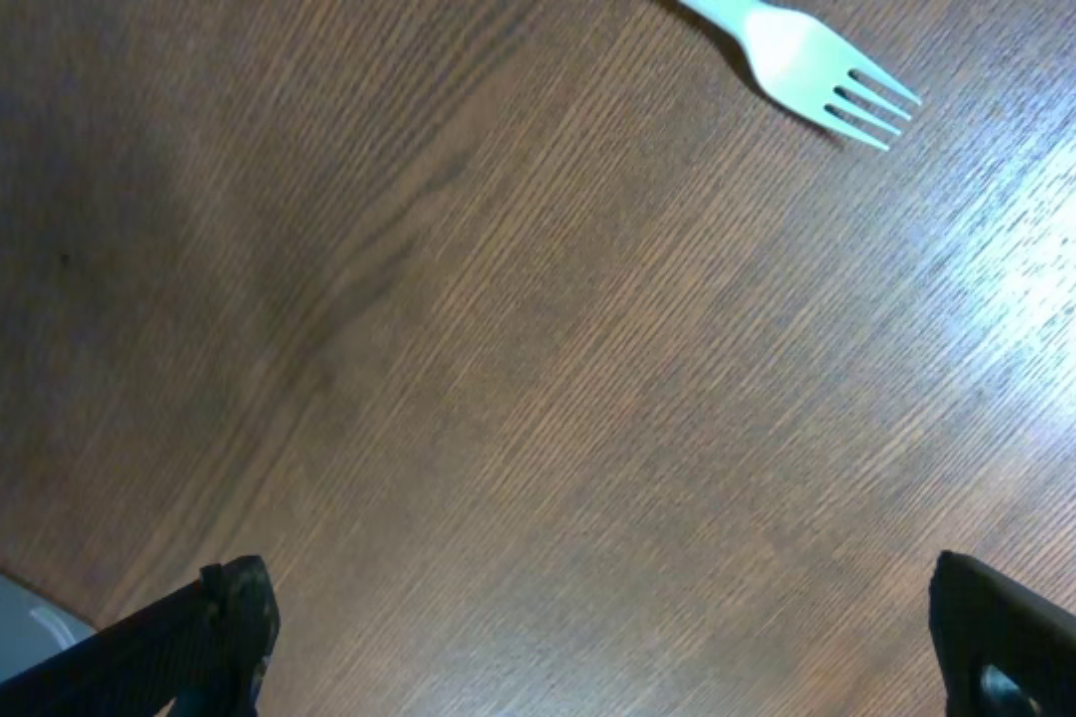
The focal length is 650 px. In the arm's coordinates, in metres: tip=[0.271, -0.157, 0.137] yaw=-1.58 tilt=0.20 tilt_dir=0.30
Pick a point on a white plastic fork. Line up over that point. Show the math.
White plastic fork: pixel (806, 62)
Going straight down, the gripper lands at: (613, 357)
Offset right in the picture ≈ 0.060 m
Offset up in the picture ≈ 0.099 m
Picture right, in the arm's axes = (cos(yaw), sin(yaw)) = (cos(-1.58), sin(-1.58)) = (-0.009, -1.000)
Picture up, in the arm's axes = (-sin(yaw), cos(yaw)) = (1.000, -0.009)
Move = offset right * picture right + offset up * picture up = 0.060 * (-0.009, -1.000) + 0.099 * (1.000, -0.009) = (0.098, -0.061) m
Goal = tip + move = (0.271, -0.157) + (0.098, -0.061) = (0.369, -0.218) m
Distance to move = sqrt(0.098^2 + (-0.061)^2) = 0.115 m
Lined up to begin with (within 0.02 m)? 0.115 >= 0.02, so no
